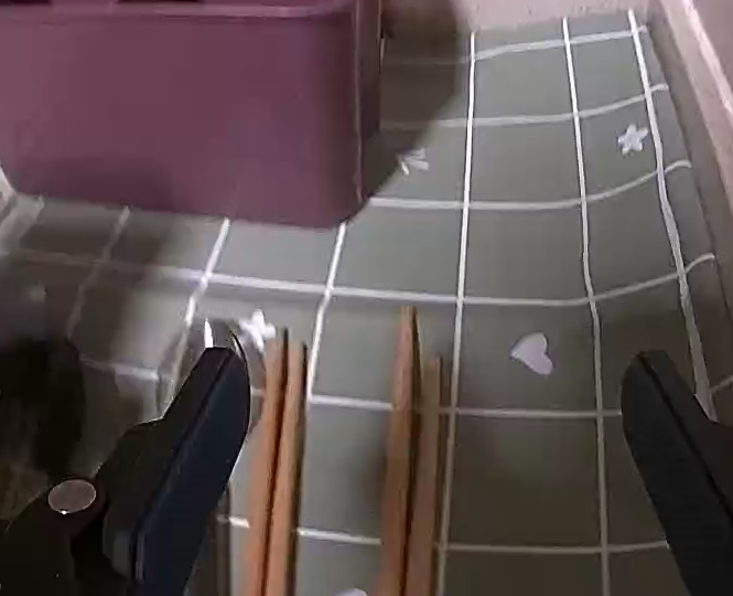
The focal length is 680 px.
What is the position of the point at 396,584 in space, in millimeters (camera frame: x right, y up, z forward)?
(7, -86, 190)

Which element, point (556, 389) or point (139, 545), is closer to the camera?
point (139, 545)

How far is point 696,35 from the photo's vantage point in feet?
0.860

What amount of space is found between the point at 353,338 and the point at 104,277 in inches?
4.23

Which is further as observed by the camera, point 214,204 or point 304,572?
point 214,204

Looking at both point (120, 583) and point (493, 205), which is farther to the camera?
point (493, 205)

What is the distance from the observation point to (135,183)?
0.897 ft

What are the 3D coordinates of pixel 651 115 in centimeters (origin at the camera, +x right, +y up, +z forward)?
(12.3, 7.6, 26.6)

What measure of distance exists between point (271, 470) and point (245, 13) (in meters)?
0.144

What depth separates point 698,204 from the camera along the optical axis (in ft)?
0.755

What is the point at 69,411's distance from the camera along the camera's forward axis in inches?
8.85

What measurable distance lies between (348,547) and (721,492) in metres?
0.144

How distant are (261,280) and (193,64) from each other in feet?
0.286

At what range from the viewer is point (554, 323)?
0.239m

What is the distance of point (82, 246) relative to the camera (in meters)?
0.276

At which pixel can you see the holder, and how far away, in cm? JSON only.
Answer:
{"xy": [174, 84], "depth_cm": 22.3}

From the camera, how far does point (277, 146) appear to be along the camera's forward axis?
0.789ft

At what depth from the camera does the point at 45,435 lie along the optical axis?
21.7 cm
